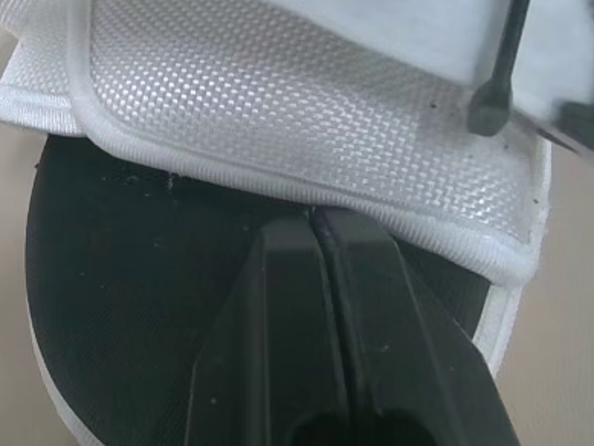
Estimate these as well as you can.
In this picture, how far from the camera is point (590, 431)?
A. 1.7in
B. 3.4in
B
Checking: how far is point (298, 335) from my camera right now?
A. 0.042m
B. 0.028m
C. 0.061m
C
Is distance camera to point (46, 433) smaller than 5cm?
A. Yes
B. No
B
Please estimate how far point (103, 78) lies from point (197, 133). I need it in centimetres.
2.2cm
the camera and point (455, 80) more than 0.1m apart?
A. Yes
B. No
B
